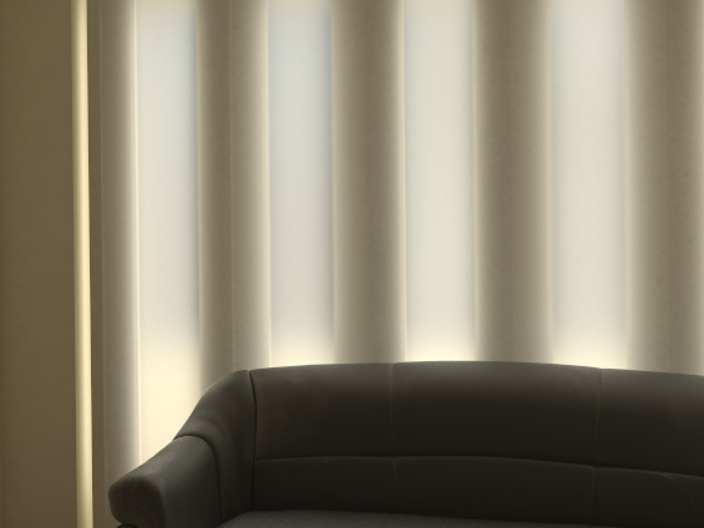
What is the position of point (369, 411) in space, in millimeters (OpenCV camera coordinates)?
(59, 516, 3911)

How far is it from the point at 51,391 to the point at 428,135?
1902mm

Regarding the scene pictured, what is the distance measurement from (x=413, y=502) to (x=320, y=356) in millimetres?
756

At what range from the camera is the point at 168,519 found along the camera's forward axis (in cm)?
344

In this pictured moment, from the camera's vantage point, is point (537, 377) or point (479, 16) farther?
point (479, 16)

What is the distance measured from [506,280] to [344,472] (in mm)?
950

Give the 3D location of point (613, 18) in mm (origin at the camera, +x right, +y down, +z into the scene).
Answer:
(956, -902, 4078)

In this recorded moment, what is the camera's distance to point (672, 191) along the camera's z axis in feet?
13.4

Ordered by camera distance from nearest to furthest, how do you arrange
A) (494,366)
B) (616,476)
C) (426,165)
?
(616,476) → (494,366) → (426,165)

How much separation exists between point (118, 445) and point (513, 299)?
5.63 ft

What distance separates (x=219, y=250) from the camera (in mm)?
4413

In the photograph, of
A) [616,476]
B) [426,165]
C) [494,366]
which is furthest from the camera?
[426,165]

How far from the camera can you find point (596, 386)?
3.84 m

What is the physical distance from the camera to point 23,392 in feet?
15.2

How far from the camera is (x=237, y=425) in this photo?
403 cm

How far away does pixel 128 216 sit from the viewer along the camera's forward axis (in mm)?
4481

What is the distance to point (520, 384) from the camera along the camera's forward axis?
3.87 meters

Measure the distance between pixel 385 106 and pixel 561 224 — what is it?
799mm

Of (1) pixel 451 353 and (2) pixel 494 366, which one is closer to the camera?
(2) pixel 494 366

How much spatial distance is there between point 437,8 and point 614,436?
1.70 m

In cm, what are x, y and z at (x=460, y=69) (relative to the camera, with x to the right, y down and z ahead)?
(41, -74, 419)

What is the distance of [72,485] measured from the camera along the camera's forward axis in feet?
15.1
